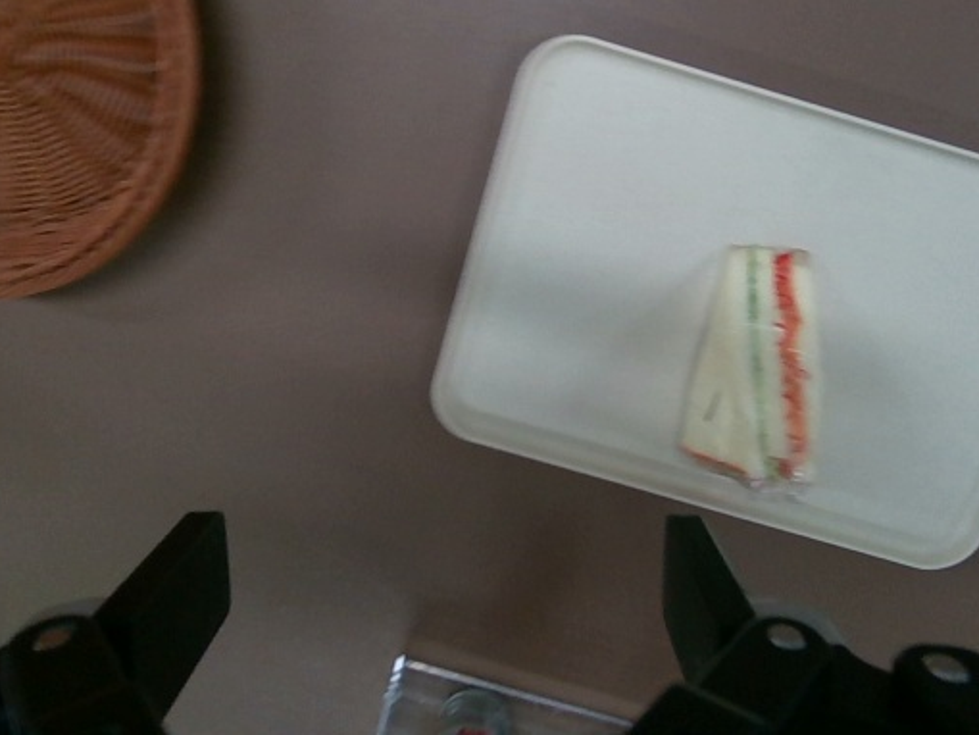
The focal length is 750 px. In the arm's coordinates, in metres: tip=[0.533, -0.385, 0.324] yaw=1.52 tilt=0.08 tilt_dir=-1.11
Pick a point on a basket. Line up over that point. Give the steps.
Basket: pixel (43, 31)
Going straight down, the gripper lands at: (519, 263)
Error right in the image ≈ -0.285 m
Error up in the image ≈ 0.146 m
Image right, in the arm's axes = (cos(yaw), sin(yaw)) = (cos(1.52), sin(1.52)) = (0.051, 0.999)
Image up, in the arm's axes = (-sin(yaw), cos(yaw)) = (-0.999, 0.051)
Move = error right × image right + error up × image up = -0.285 × (0.051, 0.999) + 0.146 × (-0.999, 0.051) = (-0.160, -0.277) m
Goal = tip + move = (0.533, -0.385) + (-0.160, -0.277) = (0.373, -0.662) m
Length of the move = √((-0.160)² + (-0.277)²) = 0.320 m
Lined up before moving (within 0.02 m)? 0.320 ≥ 0.02, so no
